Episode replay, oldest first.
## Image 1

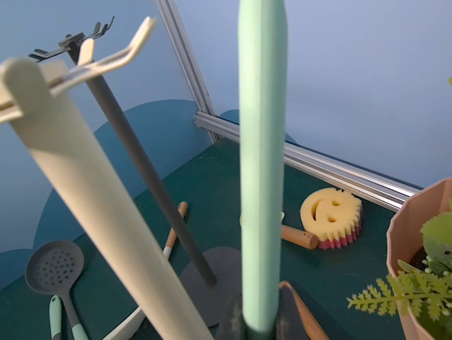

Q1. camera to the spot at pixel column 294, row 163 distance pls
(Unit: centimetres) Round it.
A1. Approximately 61 cm.

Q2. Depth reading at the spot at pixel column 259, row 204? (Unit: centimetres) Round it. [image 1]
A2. Depth: 7 cm.

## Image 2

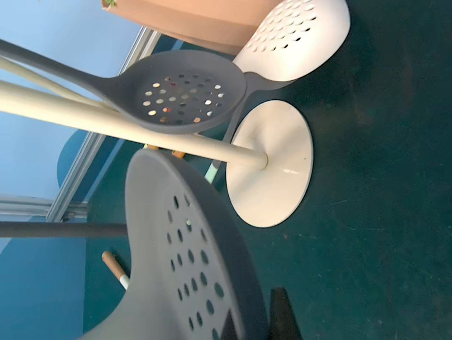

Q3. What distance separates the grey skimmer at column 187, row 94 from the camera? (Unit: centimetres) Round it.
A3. Close to 24 cm.

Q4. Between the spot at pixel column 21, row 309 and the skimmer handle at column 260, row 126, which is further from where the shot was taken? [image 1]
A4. The spot at pixel column 21, row 309, by depth.

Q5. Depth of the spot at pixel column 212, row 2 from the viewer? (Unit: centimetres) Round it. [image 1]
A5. I'd estimate 62 cm.

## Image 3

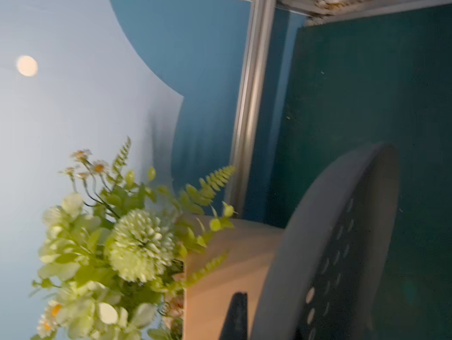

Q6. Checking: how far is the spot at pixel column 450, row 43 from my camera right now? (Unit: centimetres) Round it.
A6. About 23 cm from the camera.

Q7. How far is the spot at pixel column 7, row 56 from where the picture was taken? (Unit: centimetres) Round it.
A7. 40 cm from the camera.

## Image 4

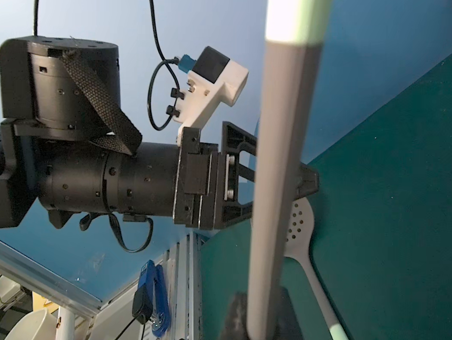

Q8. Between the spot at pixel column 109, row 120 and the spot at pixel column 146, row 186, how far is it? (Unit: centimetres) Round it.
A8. It comes to 5 cm.

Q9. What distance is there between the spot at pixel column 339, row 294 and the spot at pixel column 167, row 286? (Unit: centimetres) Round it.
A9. Somewhere around 36 cm.

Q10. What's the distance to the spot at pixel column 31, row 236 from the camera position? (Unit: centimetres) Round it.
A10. Maybe 66 cm.

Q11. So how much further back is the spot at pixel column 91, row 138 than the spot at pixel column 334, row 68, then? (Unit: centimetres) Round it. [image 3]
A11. Close to 9 cm.

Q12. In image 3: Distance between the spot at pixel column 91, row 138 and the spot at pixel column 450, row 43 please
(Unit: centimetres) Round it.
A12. About 47 cm apart.

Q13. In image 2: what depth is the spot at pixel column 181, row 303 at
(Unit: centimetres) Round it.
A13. Looks like 15 cm.

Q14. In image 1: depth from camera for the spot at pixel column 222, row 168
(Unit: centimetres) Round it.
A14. Roughly 81 cm.

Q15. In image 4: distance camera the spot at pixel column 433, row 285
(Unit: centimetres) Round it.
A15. About 31 cm from the camera.

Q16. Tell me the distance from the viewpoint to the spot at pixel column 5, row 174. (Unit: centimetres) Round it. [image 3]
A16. I'd estimate 46 cm.

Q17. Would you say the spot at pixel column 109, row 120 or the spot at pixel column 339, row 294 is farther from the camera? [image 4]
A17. Probably the spot at pixel column 339, row 294.

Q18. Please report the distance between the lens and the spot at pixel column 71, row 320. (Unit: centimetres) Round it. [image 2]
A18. About 80 cm.

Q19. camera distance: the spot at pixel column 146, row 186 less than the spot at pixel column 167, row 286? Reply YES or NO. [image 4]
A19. YES

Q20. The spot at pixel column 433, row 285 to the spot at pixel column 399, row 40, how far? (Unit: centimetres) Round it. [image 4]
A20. Just about 39 cm.

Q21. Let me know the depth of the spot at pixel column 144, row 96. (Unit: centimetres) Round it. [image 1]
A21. Somewhere near 82 cm.

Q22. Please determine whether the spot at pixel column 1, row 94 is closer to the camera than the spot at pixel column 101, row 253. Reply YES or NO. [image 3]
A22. NO

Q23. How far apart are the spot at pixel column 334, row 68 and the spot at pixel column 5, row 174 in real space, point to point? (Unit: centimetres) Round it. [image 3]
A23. Approximately 50 cm.

